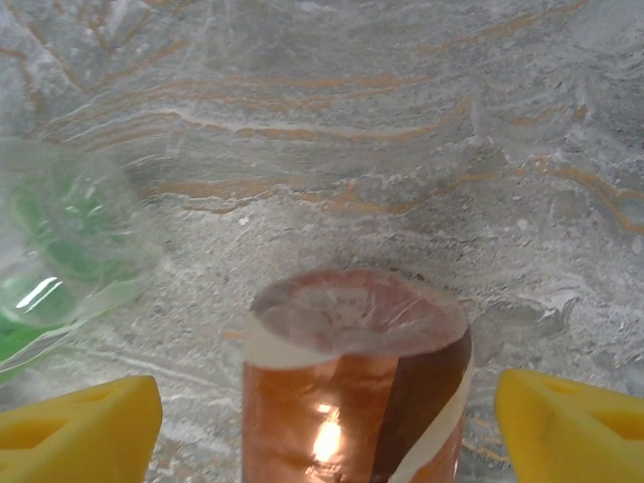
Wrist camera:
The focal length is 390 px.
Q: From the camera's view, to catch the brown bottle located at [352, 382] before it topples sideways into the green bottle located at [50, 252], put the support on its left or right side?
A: left
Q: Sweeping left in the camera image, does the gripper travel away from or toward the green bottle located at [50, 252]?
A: toward
